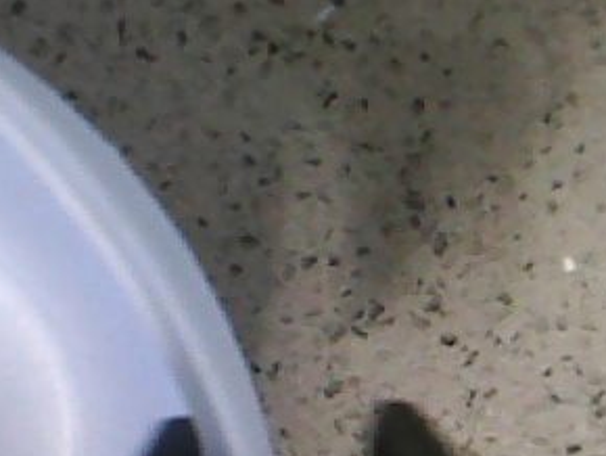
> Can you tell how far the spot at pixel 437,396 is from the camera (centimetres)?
15.8 cm
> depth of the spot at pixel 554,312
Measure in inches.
6.1 in
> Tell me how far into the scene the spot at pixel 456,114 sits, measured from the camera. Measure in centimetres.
15.2 cm
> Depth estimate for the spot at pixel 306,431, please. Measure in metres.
0.161 m
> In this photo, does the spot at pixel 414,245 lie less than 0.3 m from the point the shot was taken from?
yes
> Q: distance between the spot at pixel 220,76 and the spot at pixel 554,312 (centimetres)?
6.2 cm
